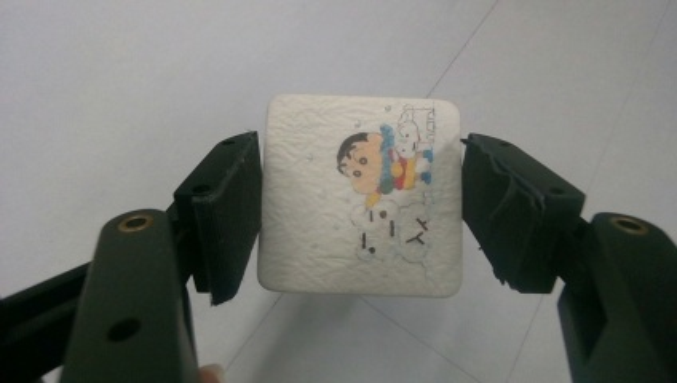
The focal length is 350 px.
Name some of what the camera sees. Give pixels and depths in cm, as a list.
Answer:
- small white square pack (320, 232): 9.2 cm

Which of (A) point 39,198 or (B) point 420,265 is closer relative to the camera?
(B) point 420,265

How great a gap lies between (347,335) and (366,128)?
8.5 centimetres

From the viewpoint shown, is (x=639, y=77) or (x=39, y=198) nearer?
(x=39, y=198)

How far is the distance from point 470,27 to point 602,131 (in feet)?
0.308

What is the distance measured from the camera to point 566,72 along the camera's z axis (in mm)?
197

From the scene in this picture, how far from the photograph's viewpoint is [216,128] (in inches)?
6.86

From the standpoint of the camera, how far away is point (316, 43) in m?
0.198

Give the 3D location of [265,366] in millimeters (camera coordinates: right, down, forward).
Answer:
(-28, 67, 133)

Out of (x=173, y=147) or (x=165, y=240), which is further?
(x=173, y=147)

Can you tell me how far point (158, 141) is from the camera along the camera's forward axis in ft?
0.558

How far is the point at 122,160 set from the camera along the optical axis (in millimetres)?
165

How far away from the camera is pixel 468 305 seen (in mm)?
145

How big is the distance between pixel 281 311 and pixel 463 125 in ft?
0.419

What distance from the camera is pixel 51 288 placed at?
6.4cm

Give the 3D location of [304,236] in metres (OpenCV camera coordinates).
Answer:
(-0.009, 0.012, 0.092)

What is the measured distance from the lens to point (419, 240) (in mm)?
92

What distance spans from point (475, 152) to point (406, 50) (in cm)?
12.6
